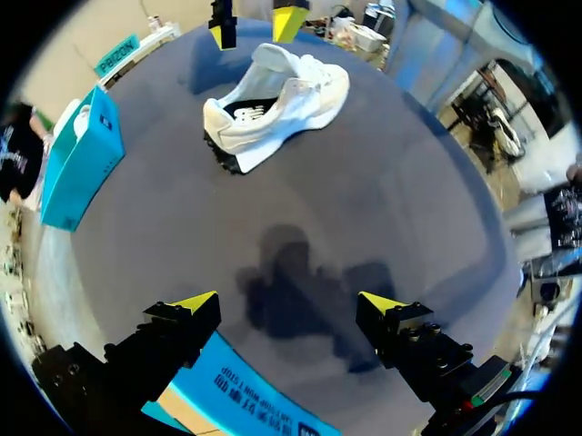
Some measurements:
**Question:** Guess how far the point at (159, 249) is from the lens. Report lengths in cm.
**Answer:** 27.2 centimeters

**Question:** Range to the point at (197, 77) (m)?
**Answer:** 0.357 meters

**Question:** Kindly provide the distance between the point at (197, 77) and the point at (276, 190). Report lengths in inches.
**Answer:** 16.1 inches

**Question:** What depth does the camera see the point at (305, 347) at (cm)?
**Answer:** 23.9 centimeters

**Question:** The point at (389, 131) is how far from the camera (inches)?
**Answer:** 12.0 inches

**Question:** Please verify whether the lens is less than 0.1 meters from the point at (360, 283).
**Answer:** No

